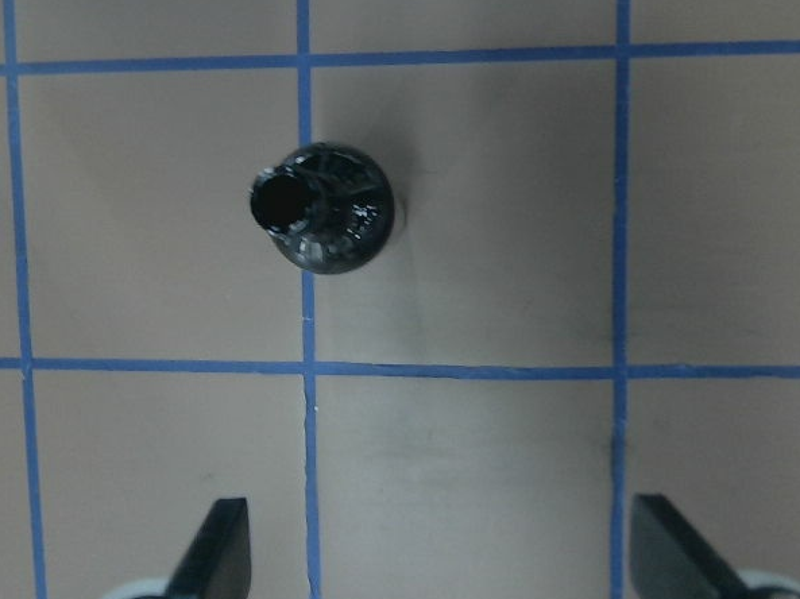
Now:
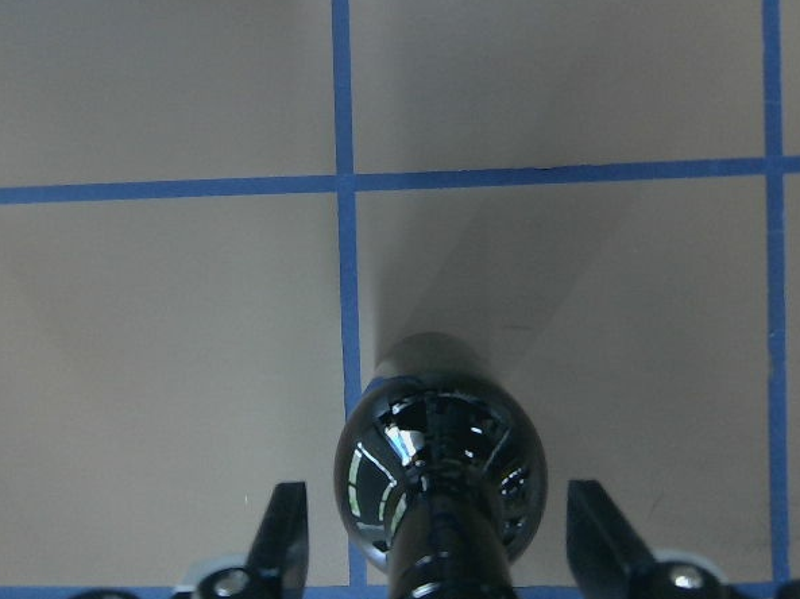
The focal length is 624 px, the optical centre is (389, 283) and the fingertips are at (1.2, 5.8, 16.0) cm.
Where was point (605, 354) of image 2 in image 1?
[492, 192]
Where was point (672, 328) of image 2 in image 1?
[542, 173]
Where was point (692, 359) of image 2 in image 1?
[557, 197]
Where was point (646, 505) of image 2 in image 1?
[521, 306]
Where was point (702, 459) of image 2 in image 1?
[561, 272]
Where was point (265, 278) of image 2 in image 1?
[243, 131]
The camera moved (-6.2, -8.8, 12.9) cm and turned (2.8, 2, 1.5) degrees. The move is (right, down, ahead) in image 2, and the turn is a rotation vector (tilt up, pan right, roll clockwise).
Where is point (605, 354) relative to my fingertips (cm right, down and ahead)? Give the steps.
In image 1: (492, 192)
Lens distortion: small
Without the rotation = (492, 192) rotated by (-2.8, -2, -1.5) degrees = (467, 221)
Parallax in x = 467 - 605 = -138 px
Pixels from centre = 467 - 389 = 78 px
Depth = (focal length * move right - pixels from centre * move ahead) / parallax = (624 * (-6.2) - 78 * 12.9) / (-138) = (-3868.8 - 1006.2) / (-138) = -4875 / (-138) = 35.3 cm
Right of the camera = (x - centre x) * depth / focal length = (605 - 389) * 35.3 / 624 = 12.2 cm
Down from the camera = (y - centre y) * depth / focal length = (354 - 283) * 35.3 / 624 = 4.0 cm
From the fingertips = (right, down, depth) - fingertips = (12.2, 4.0, 35.3) - (1.2, 5.8, 16.0) = (11.0, -1.8, 19.3) cm
Between the fingers? no
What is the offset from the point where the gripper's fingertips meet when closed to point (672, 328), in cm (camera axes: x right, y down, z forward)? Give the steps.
In image 1: (542, 173)
Lens distortion: small
Without the rotation = (542, 173) rotated by (-2.8, -2, -1.5) degrees = (516, 201)
Parallax in x = 516 - 672 = -156 px
Pixels from centre = 516 - 389 = 127 px
Depth = (focal length * move right - pixels from centre * move ahead) / parallax = (624 * (-6.2) - 127 * 12.9) / (-156) = (-3868.8 - 1638.3) / (-156) = -5507.1 / (-156) = 35.3 cm
Right of the camera = (x - centre x) * depth / focal length = (672 - 389) * 35.3 / 624 = 16.0 cm
Down from the camera = (y - centre y) * depth / focal length = (328 - 283) * 35.3 / 624 = 2.5 cm
From the fingertips = (right, down, depth) - fingertips = (16.0, 2.5, 35.3) - (1.2, 5.8, 16.0) = (14.8, -3.3, 19.3) cm
Between the fingers? no
